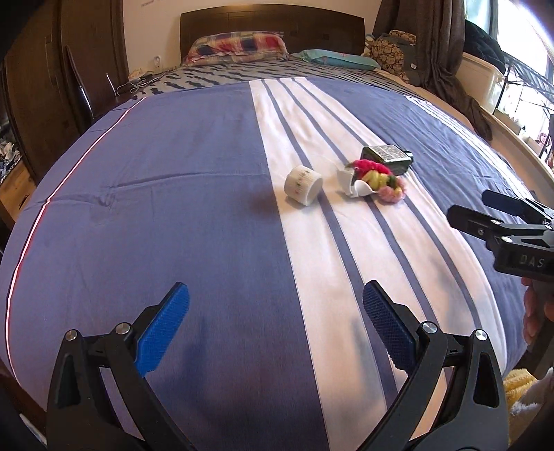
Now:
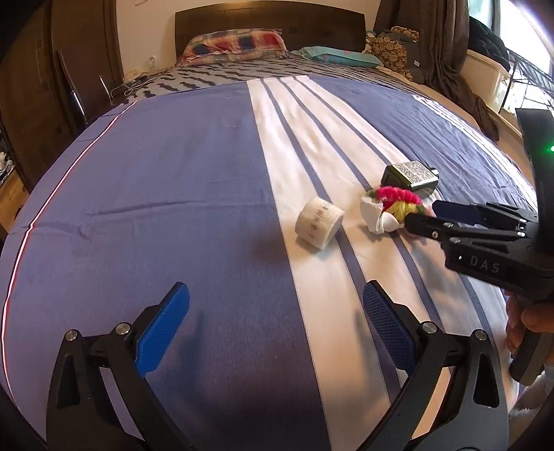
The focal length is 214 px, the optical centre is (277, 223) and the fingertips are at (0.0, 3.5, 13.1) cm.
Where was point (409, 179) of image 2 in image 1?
[381, 157]
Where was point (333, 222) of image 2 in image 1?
[313, 181]
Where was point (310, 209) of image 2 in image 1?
[294, 171]
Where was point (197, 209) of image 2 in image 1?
[206, 177]
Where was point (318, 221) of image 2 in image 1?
[301, 180]
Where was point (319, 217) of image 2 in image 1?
[302, 177]
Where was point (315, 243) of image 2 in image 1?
[300, 198]
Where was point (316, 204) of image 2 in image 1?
[300, 168]
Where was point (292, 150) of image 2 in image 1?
[286, 137]
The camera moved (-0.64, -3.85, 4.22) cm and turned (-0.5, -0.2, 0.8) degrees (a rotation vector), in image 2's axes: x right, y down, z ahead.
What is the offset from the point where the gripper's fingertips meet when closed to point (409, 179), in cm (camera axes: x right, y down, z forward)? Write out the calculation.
Match in image 1: (381, 157)
Lens distortion: too large to triangulate
Depth by eye ≈ 17.5 cm
Right of the camera ≈ 12.6 cm
Down from the camera ≈ -4.2 cm
Offset = (right, down, depth) - fingertips = (12.6, -4.2, 17.5) - (0.0, 3.5, 13.1) = (12.6, -7.7, 4.4) cm
If I closed now, would that point be between the fingertips? no
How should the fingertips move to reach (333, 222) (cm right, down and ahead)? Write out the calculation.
Match in image 1: (313, 181)
Lens distortion: small
Without the rotation = (313, 181) rotated by (0.5, 0.2, -0.8) degrees = (313, 179)
Parallax in y = 179 - 222 = -43 px
Pixels from centre = 179 - 223 = -44 px
Depth = (focal length × move down - pixels from centre × move ahead) / parallax = (214 × (-3.85) - (-44) × 4.22) / (-43) = (-823.9 - (-185.68)) / (-43) = -638.22 / (-43) = 14.8 cm
Right of the camera = (x - centre x) × depth / focal length = (333 - 277) × 14.8 / 214 = 3.9 cm
Down from the camera = (y - centre y) × depth / focal length = (222 - 223) × 14.8 / 214 = -0.1 cm
Offset = (right, down, depth) - fingertips = (3.9, -0.1, 14.8) - (0.0, 3.5, 13.1) = (3.9, -3.6, 1.7) cm
If I closed now, would that point be between the fingertips? no
